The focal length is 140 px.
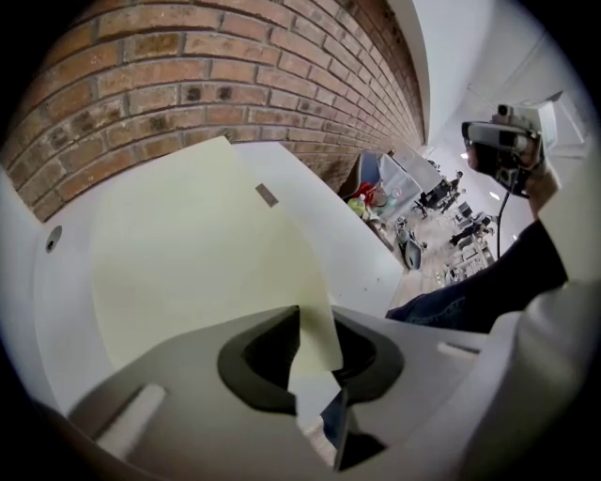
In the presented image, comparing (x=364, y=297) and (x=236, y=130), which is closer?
(x=364, y=297)

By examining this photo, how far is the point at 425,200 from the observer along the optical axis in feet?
8.498

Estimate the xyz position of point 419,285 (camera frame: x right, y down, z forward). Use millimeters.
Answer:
(1542, 620, 1503)

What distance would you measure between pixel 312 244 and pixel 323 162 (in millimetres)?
707

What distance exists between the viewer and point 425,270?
170.4cm

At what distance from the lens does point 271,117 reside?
1.214 feet

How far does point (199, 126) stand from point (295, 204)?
1.077 ft

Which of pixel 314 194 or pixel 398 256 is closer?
pixel 314 194

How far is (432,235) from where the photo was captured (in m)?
2.355

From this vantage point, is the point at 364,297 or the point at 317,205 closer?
the point at 364,297

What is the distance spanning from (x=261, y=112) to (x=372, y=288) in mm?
559

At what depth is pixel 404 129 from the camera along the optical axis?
1.105m

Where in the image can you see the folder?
(187, 263)

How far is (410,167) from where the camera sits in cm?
118.2

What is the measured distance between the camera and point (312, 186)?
1.227 ft

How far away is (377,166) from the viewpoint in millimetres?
899

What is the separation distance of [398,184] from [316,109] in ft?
4.316

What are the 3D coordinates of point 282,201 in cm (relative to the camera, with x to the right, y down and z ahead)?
(-4.5, -8.1, 30.3)
